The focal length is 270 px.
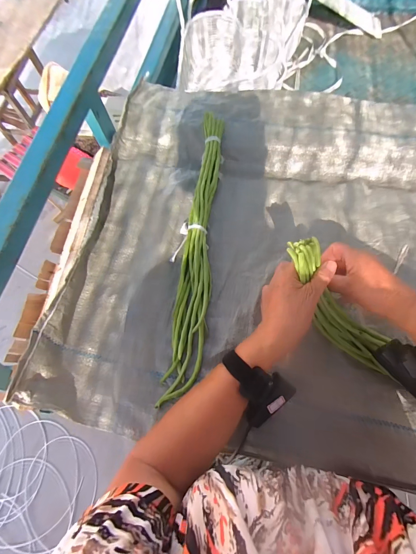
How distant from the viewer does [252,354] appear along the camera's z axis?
0.317 meters

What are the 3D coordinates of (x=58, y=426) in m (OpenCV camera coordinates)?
(-0.619, 0.619, 1.135)

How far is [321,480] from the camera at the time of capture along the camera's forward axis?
0.272 meters

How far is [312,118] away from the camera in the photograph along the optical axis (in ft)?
1.744

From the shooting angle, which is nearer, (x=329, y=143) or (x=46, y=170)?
(x=46, y=170)

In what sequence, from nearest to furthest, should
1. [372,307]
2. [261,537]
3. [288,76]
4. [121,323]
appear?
1. [261,537]
2. [372,307]
3. [121,323]
4. [288,76]

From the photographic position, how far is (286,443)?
1.173 feet

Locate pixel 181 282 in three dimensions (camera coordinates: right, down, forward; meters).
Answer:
(-0.042, 0.009, 0.437)

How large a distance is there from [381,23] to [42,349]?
1.552 meters

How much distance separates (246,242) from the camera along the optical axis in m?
0.475

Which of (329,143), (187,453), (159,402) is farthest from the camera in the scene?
(329,143)

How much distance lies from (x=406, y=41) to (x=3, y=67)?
1.740 meters

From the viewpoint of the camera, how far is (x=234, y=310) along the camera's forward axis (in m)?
0.427

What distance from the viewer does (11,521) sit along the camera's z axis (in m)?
1.021

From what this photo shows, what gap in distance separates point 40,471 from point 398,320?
1.366 meters

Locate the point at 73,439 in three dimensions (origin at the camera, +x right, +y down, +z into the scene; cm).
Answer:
(-55.8, 67.4, 113.6)

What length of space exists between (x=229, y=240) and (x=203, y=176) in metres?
0.125

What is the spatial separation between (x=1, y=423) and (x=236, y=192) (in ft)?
4.405

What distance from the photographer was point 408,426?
1.149 ft

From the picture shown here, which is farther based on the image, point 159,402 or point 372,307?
point 159,402

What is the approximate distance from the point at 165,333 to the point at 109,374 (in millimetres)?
97

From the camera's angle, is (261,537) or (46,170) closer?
(261,537)

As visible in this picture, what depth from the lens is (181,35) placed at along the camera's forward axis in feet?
2.461
